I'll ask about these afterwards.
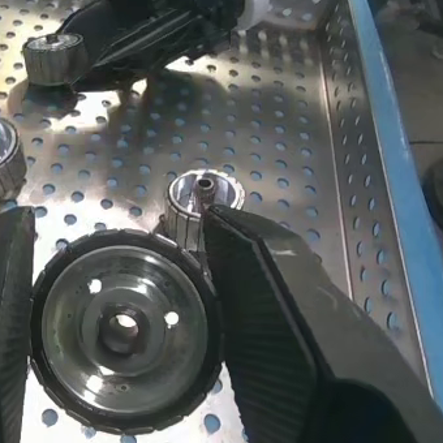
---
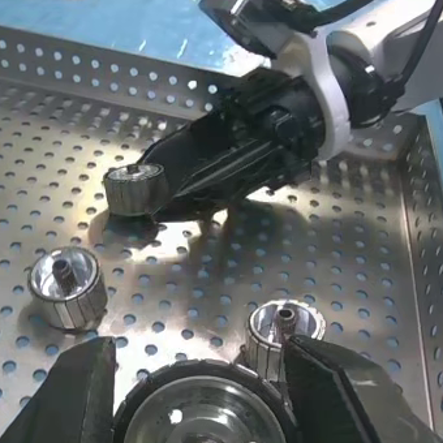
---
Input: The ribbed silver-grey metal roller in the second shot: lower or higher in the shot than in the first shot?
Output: lower
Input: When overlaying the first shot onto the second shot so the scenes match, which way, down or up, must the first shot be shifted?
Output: down
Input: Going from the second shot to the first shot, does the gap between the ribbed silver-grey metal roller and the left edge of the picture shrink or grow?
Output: shrink
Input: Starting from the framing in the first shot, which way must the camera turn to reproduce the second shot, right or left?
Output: left
